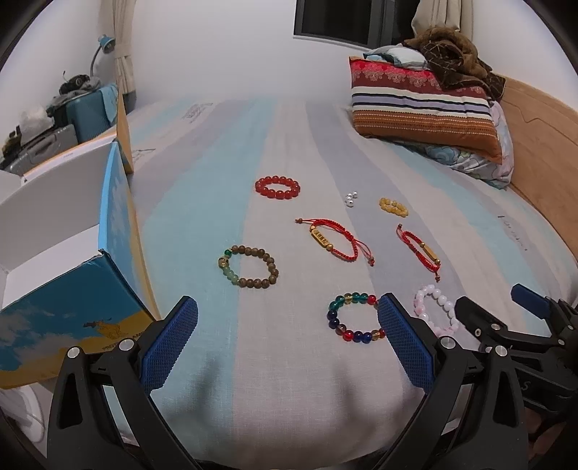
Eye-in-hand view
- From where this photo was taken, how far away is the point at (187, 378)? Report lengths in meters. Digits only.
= 0.144
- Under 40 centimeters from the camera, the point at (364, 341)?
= yep
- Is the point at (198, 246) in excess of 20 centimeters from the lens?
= yep
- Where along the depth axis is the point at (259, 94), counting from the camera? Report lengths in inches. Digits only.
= 41.1
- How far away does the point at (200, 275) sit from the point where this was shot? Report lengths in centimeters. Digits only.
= 22.5
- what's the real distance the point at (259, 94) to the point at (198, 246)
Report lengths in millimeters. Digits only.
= 1129
